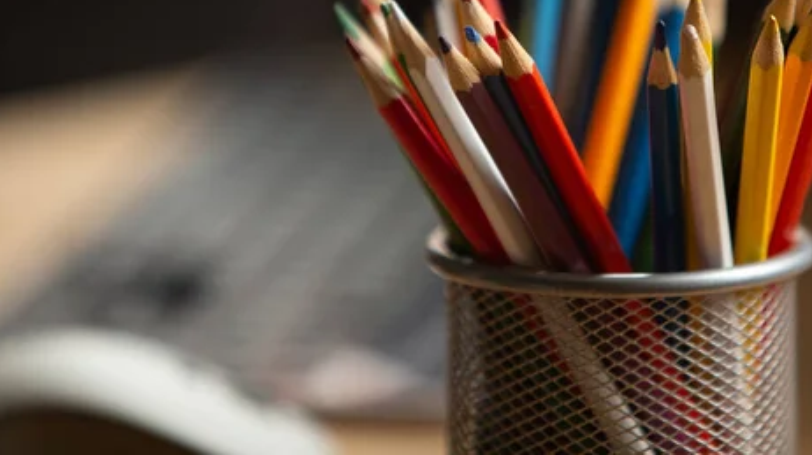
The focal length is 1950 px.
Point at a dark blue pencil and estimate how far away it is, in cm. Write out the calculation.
Location: (665, 157)
Edge pixels: (659, 21), (670, 271)
Size in pixels = √((670 − 659)² + (271 − 21)²) = 250 px
Real size ≈ 5.4 cm
Depth = focal length × real size / size in pixels = 1950 × 5.4 / 250 = 42.1 cm
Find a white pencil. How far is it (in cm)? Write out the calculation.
Location: (463, 141)
Edge pixels: (392, 0), (533, 264)
Size in pixels = √((533 − 392)² + (264 − 0)²) = 299 px
Real size ≈ 6.4 cm
Depth = focal length × real size / size in pixels = 1950 × 6.4 / 299 = 41.7 cm
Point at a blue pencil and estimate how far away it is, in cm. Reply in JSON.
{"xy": [640, 146], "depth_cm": 45.1}
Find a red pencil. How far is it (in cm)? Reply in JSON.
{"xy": [811, 123], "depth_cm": 42.8}
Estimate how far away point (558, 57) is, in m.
0.495
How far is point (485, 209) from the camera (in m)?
0.426
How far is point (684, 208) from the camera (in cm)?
43.0
